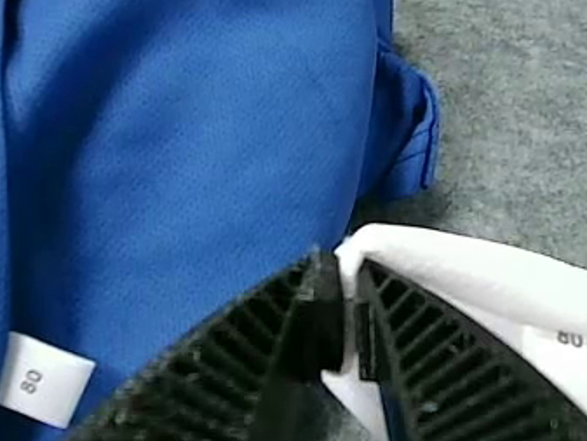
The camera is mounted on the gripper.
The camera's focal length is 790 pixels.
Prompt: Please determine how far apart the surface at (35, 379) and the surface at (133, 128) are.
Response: My estimate is 5.9 cm.

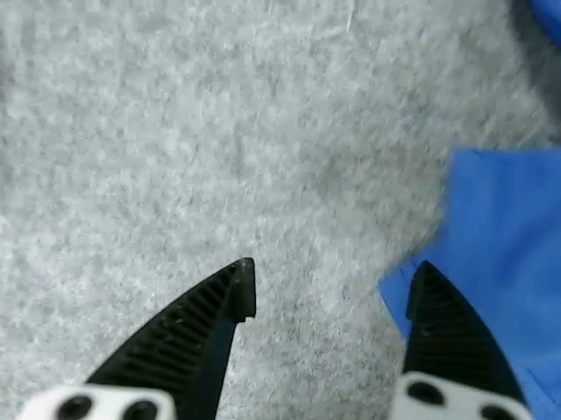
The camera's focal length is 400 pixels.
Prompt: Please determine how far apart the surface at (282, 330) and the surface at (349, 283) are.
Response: My estimate is 3.8 cm.

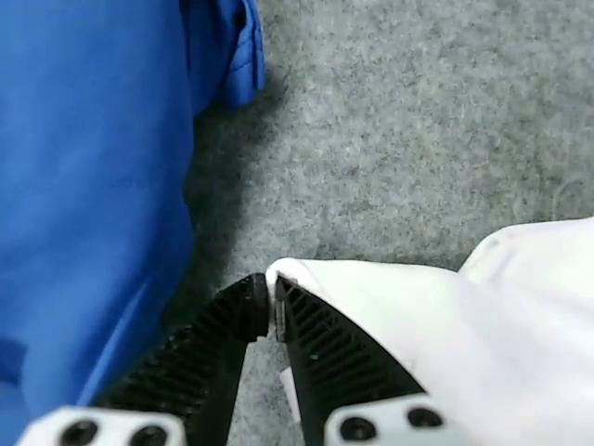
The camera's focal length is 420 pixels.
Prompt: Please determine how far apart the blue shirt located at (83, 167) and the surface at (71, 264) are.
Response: My estimate is 2.5 cm.

